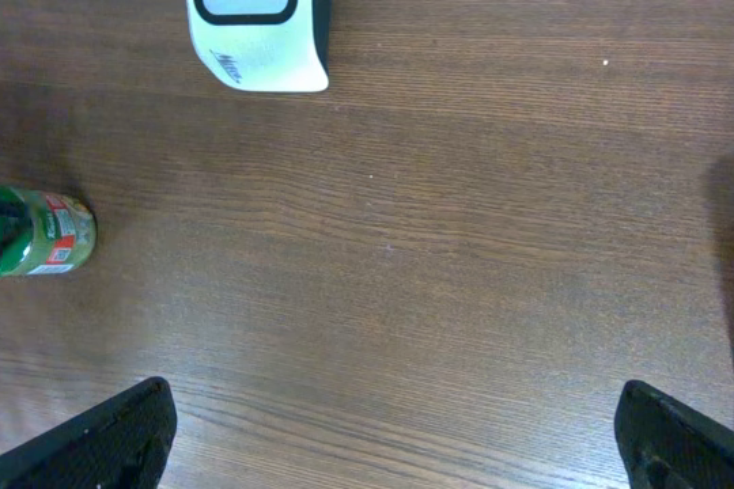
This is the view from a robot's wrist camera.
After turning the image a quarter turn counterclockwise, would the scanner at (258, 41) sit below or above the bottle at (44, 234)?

above

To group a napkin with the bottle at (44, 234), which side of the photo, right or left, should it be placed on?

left

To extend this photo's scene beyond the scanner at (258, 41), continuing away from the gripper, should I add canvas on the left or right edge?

left

